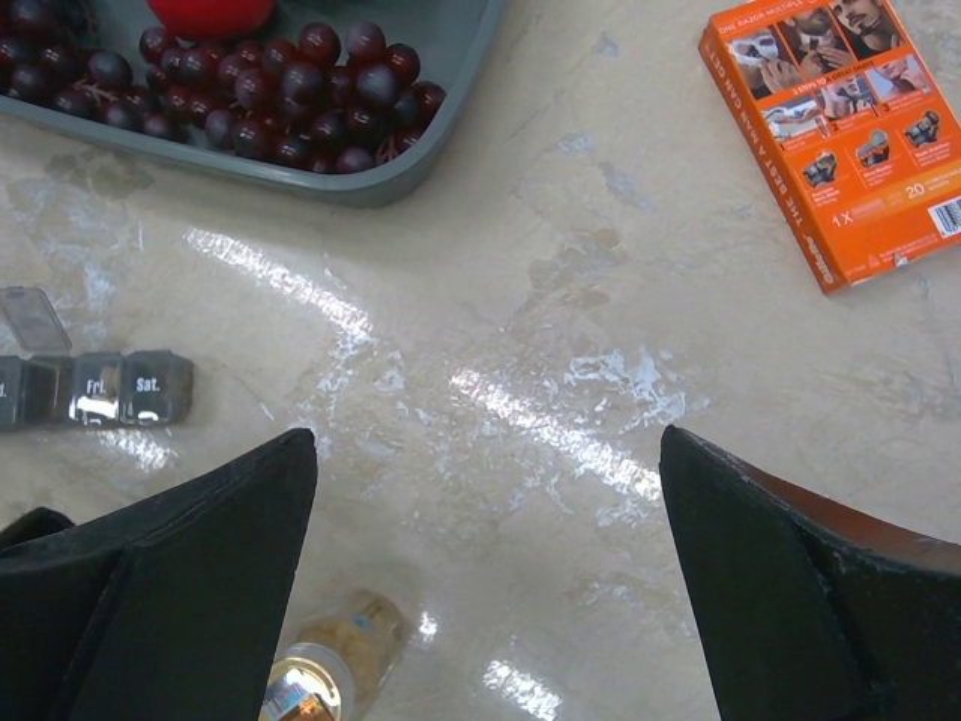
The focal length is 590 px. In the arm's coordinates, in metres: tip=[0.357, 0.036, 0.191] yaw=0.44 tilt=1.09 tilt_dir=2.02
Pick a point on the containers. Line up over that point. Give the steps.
Containers: at (93, 388)
Spot straight below the gripper: (499, 470)
Error right in the picture ≈ -0.220 m
Error up in the picture ≈ 0.043 m
Picture right, in the arm's axes = (cos(yaw), sin(yaw)) = (cos(0.44), sin(0.44)) = (0.905, 0.426)
Picture up, in the arm's axes = (-sin(yaw), cos(yaw)) = (-0.426, 0.905)
Move = error right × picture right + error up × picture up = -0.220 × (0.905, 0.426) + 0.043 × (-0.426, 0.905) = (-0.217, -0.055) m
New position = tip + move = (0.357, 0.036) + (-0.217, -0.055) = (0.140, -0.019) m
Distance to move = √((-0.217)² + (-0.055)²) = 0.224 m
Already lined up (within 0.02 m)? 0.224 ≥ 0.02, so no
